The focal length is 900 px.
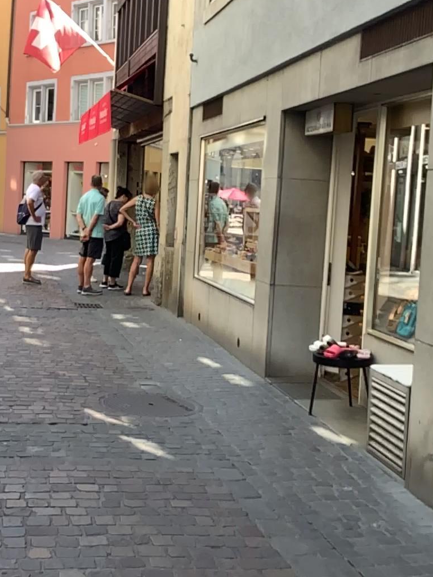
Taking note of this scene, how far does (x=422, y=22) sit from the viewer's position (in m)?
4.93

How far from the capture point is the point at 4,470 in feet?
14.9

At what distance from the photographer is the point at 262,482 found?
15.5ft

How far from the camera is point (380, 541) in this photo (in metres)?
4.01

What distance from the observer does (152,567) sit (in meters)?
3.52

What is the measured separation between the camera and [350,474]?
16.3 ft

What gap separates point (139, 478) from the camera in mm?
4605
